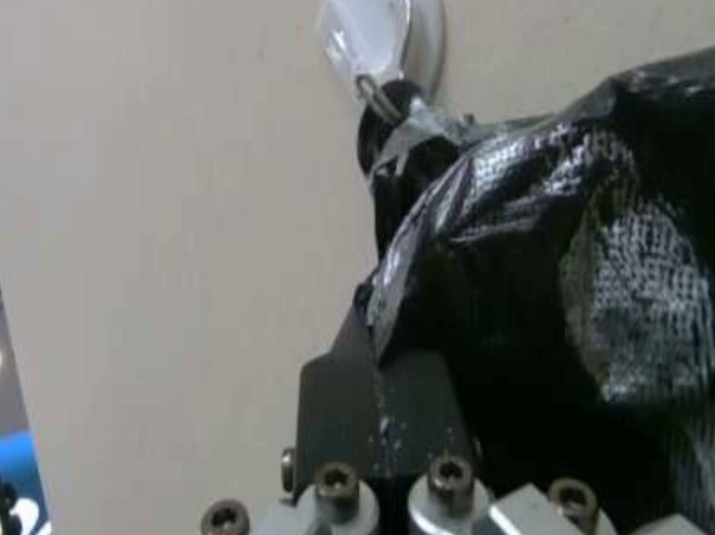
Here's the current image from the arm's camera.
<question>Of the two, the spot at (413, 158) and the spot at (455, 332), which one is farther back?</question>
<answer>spot at (413, 158)</answer>
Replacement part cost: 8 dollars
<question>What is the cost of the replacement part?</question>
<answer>8 dollars</answer>
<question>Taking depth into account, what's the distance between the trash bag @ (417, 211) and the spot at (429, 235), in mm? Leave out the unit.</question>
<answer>8</answer>
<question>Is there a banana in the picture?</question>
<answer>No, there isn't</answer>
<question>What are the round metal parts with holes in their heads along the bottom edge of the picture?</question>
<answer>Socket-head screws</answer>
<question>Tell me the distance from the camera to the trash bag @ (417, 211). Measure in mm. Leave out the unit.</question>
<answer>132</answer>
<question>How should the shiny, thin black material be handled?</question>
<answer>Grip it gently and avoid pulling hard, so it doesn't tear.</answer>
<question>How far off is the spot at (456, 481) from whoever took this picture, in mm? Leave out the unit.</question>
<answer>90</answer>
